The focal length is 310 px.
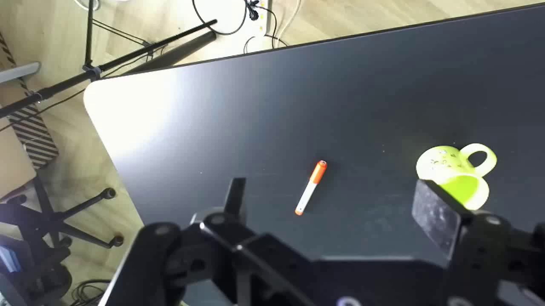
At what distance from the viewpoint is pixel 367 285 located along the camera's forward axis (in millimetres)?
84

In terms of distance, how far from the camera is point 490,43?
47.9 cm

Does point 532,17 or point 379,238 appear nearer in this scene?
point 532,17

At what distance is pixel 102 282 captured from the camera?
260.2 cm

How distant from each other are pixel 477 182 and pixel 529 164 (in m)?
0.159

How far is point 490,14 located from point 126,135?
2.227 feet

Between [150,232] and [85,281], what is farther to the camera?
[85,281]

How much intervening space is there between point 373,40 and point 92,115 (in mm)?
559

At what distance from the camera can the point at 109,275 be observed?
2595 mm

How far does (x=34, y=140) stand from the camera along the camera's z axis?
6.361 feet

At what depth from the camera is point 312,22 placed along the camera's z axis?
1.415 meters

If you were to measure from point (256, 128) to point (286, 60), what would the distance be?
0.143 metres

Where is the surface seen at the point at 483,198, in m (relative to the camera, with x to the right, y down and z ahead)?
(0.336, 0.070, 0.501)

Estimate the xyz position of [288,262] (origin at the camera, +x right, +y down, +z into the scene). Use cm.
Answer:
(0.4, 3.0, 8.6)

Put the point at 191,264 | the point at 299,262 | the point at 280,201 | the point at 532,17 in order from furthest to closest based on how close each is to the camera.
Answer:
1. the point at 280,201
2. the point at 532,17
3. the point at 191,264
4. the point at 299,262

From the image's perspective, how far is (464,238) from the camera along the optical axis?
98 millimetres

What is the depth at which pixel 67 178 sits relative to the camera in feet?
7.046

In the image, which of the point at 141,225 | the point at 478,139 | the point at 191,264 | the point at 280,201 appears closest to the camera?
the point at 191,264

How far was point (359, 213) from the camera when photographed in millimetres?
674

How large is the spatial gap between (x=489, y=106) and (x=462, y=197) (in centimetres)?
16.0

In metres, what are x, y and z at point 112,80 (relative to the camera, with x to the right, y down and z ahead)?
(-0.309, -0.142, 0.597)

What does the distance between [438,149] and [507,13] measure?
22.7 centimetres

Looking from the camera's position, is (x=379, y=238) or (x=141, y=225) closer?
(x=379, y=238)
